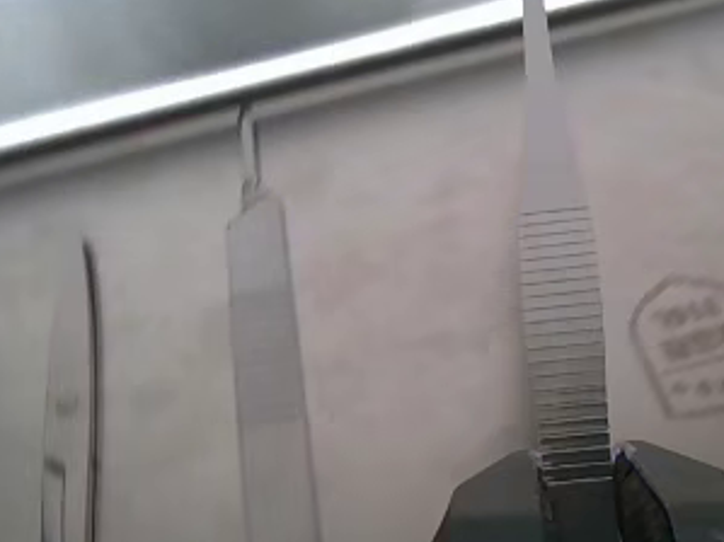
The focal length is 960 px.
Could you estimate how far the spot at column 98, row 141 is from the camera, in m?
0.170 m.

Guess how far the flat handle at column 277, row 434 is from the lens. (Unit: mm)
133 mm.

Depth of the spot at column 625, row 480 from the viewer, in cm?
8.6 cm.

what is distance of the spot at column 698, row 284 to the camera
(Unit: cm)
13.5 cm.

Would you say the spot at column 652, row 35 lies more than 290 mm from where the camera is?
Nope.

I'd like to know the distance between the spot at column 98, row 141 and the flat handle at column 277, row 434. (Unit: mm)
66 mm.

